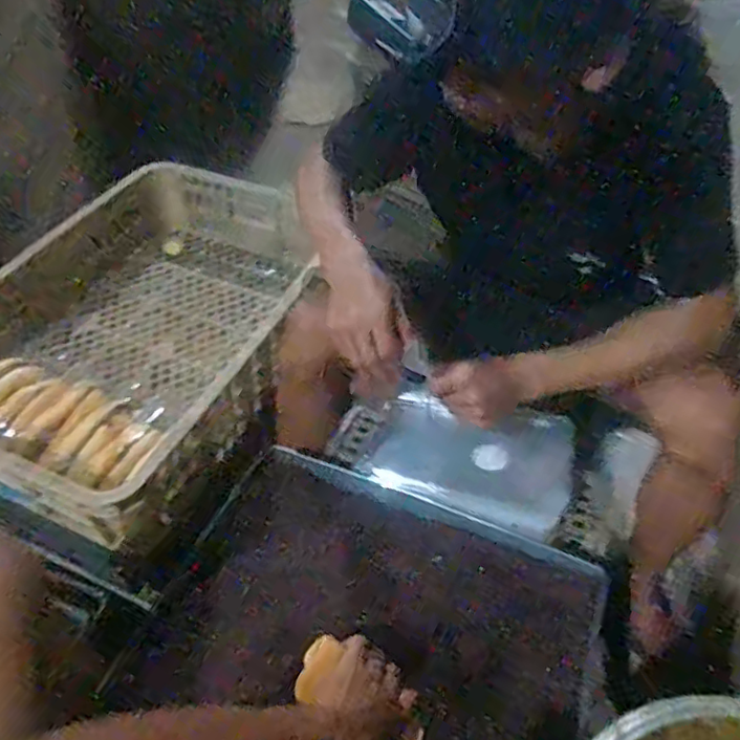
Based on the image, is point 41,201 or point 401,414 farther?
point 41,201

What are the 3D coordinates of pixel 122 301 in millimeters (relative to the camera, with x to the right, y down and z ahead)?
(-435, -121, 1118)

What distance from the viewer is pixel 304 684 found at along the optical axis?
617mm

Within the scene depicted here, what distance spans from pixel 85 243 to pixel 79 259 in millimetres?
30

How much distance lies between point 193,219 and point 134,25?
342 millimetres

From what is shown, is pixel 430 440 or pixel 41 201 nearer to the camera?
pixel 430 440

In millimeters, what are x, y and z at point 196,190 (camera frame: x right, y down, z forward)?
(-323, -335, 1188)

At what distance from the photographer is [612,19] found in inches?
24.17

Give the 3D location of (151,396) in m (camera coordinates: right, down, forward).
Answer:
(-0.329, 0.040, 0.960)

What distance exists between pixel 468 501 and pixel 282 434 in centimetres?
30.2

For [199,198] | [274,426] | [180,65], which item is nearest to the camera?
[274,426]

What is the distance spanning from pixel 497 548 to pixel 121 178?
2.846ft

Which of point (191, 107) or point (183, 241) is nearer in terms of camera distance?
point (191, 107)

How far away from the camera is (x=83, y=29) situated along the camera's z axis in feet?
3.068

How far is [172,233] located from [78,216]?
185 mm

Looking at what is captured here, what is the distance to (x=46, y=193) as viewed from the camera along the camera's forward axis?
3.319 feet

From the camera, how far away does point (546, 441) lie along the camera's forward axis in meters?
0.843

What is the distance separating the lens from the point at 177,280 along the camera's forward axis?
115.1 cm

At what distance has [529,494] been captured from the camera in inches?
33.21

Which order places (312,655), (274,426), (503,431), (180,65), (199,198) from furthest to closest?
(199,198) → (180,65) → (274,426) → (503,431) → (312,655)

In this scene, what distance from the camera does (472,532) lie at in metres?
0.854

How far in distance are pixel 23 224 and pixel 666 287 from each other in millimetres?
928

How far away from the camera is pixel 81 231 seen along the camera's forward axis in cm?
108.9
